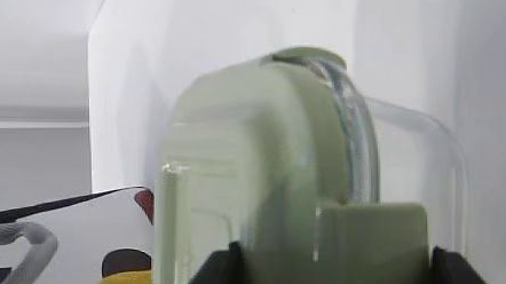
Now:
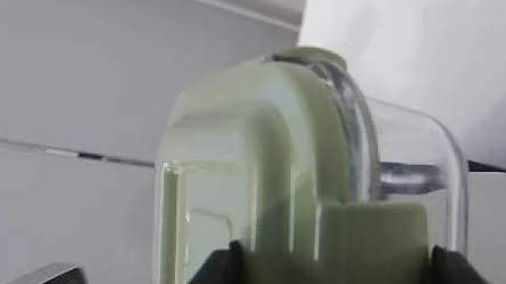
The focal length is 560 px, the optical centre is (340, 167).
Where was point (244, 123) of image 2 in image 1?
moved
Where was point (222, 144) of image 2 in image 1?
moved
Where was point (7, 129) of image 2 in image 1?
out of view
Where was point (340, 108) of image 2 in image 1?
moved
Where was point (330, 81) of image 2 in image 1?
moved
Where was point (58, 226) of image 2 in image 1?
out of view
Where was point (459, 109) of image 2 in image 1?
[148, 147]
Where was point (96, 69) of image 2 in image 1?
out of view
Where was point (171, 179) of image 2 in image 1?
moved
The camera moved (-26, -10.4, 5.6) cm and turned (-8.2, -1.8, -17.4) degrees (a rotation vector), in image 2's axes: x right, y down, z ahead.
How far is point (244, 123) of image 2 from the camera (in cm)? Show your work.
Match in image 1: it moved, so can't triangulate
Depth by eye: about 11.2 cm
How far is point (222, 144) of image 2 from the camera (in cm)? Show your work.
Match in image 1: it moved, so can't triangulate
Depth by eye: about 12.0 cm
